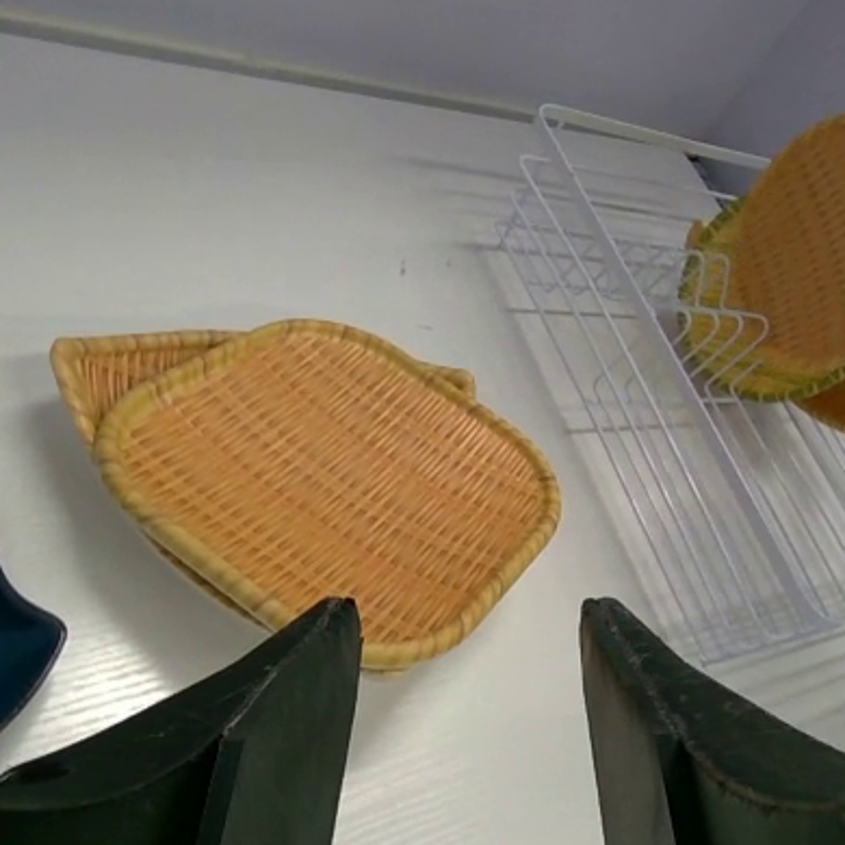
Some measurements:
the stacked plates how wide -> 23.3cm
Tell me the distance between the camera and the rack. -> 64.7cm
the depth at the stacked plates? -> 39.5cm
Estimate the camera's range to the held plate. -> 61.1cm
